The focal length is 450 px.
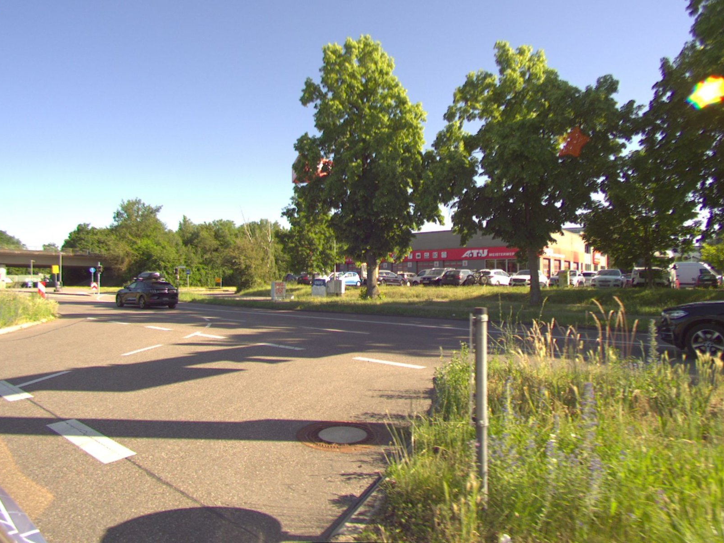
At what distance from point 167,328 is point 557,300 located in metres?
20.6

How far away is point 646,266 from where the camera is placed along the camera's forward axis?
83.1 feet

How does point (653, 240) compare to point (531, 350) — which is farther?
point (653, 240)

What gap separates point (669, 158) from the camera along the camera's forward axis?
691 inches

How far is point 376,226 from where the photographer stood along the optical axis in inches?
1064

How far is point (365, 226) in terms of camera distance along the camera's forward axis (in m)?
26.7

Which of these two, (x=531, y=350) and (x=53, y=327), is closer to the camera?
(x=531, y=350)

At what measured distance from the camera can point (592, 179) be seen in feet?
76.0

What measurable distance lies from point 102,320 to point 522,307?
18662 mm

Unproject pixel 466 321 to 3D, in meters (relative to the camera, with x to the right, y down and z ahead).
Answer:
(4.38, 2.06, 19.02)

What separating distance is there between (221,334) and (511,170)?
1308 centimetres

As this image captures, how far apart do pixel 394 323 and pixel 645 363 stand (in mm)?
10203

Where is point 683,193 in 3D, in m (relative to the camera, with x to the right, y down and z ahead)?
(12.53, -2.95, 17.95)

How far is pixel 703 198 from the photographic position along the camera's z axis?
2009 cm

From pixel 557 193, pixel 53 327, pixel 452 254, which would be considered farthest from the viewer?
pixel 452 254

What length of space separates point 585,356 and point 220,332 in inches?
380

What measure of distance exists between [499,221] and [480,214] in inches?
37.2

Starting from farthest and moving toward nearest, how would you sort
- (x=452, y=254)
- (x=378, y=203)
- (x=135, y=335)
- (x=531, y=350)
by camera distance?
(x=452, y=254), (x=378, y=203), (x=135, y=335), (x=531, y=350)

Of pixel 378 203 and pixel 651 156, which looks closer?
pixel 651 156

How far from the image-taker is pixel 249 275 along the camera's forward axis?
4829 centimetres

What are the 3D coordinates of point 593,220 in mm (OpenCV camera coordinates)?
(13275, -2842, 26239)

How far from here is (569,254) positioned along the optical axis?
64917mm

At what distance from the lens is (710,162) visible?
1771cm
